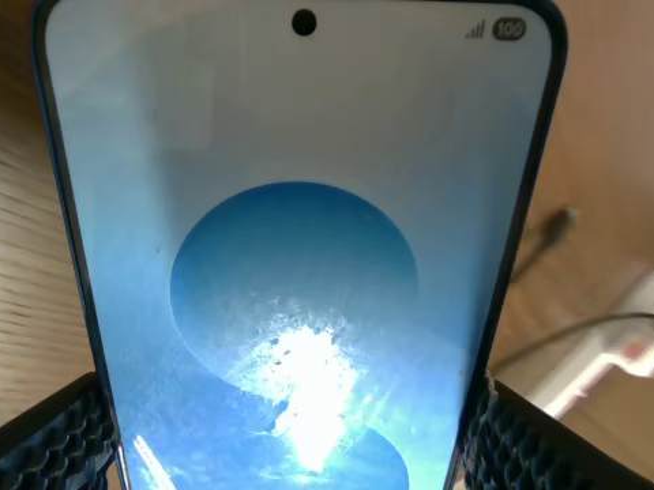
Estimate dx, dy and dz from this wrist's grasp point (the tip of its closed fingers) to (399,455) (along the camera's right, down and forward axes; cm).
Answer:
(2.3, 1.2, 0.2)

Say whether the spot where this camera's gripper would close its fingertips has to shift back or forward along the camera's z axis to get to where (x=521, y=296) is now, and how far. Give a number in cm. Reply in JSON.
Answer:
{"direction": "forward", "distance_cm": 22.1}

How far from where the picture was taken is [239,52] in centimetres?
6.4

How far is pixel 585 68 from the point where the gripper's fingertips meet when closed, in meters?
0.185

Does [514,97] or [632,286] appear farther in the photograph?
[632,286]

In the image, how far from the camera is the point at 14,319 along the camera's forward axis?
0.372ft

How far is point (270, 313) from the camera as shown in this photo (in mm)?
80

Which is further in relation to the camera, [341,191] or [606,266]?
[606,266]

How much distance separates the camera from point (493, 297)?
83 millimetres

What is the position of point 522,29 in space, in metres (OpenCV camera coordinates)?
(0.028, -0.031, 0.064)

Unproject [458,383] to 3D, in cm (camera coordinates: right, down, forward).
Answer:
(2.6, 2.8, 9.0)

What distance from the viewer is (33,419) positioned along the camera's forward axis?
0.068m

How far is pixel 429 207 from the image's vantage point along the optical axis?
7.6 centimetres

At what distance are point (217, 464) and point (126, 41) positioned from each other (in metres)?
0.085

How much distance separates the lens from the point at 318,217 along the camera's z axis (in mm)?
75

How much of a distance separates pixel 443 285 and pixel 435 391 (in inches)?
0.94

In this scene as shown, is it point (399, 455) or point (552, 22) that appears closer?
point (552, 22)

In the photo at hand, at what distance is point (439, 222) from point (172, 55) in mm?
50

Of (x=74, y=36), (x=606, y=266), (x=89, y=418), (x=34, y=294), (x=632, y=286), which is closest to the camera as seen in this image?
(x=74, y=36)

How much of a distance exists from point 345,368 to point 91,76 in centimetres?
6.7

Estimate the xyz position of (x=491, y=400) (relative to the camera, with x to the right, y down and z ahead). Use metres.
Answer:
(0.033, 0.032, 0.091)

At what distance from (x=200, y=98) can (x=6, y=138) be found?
54mm

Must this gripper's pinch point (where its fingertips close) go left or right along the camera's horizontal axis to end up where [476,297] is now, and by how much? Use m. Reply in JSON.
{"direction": "right", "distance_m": 0.035}

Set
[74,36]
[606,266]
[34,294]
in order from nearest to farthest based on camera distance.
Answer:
[74,36] → [34,294] → [606,266]

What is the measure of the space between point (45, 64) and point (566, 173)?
24.5 cm

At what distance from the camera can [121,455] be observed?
92 mm

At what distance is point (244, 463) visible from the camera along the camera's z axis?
96mm
